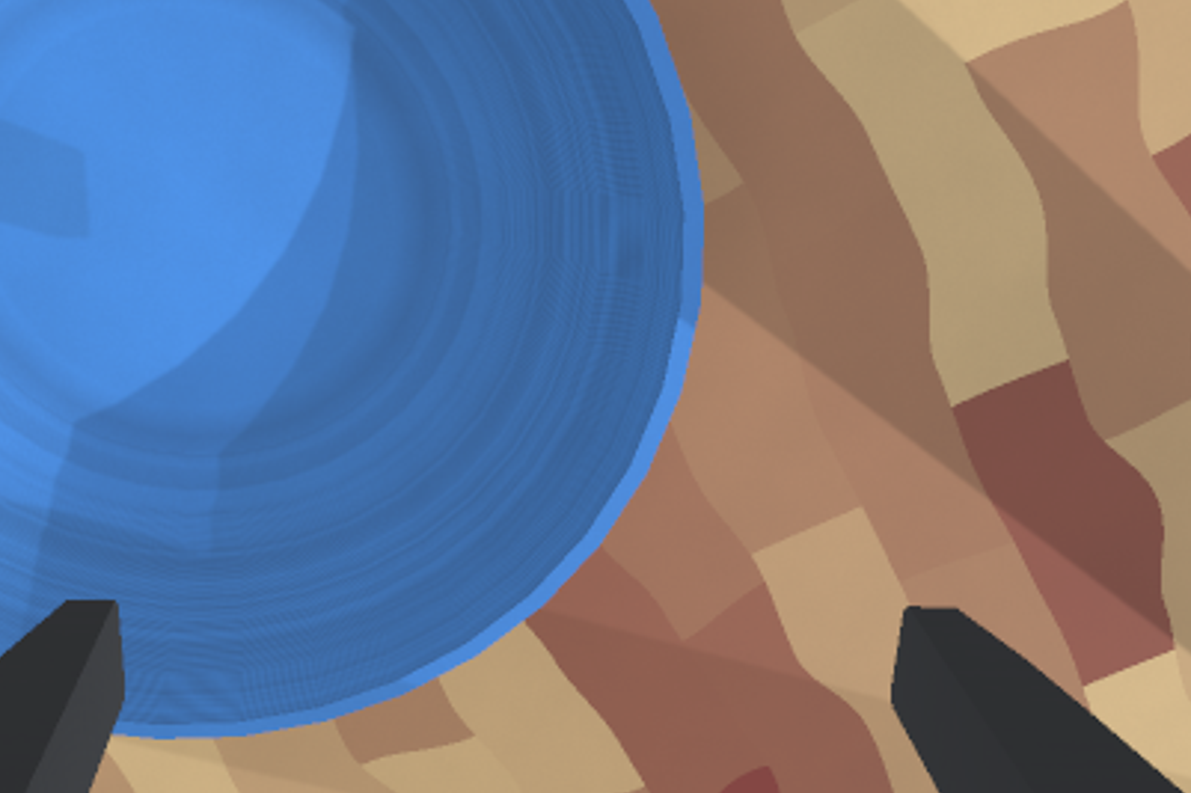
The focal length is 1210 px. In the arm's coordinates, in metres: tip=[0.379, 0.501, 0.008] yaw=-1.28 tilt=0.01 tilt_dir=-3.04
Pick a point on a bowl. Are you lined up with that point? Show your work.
Bowl: pixel (138, 215)
Spot straight below the gripper: (489, 417)
Error right in the image ≈ -0.062 m
Error up in the image ≈ 0.033 m
Image right, in the arm's axes = (cos(yaw), sin(yaw)) = (cos(-1.28), sin(-1.28)) = (0.287, -0.958)
Image up, in the arm's axes = (-sin(yaw), cos(yaw)) = (0.958, 0.287)
Move = error right × image right + error up × image up = -0.062 × (0.287, -0.958) + 0.033 × (0.958, 0.287) = (0.014, 0.069) m
Goal = tip + move = (0.379, 0.501) + (0.014, 0.069) = (0.393, 0.570) m
Distance to move = √(0.014² + 0.069²) = 0.070 m
Lined up (within 0.02 m)? 0.070 ≥ 0.02, so no
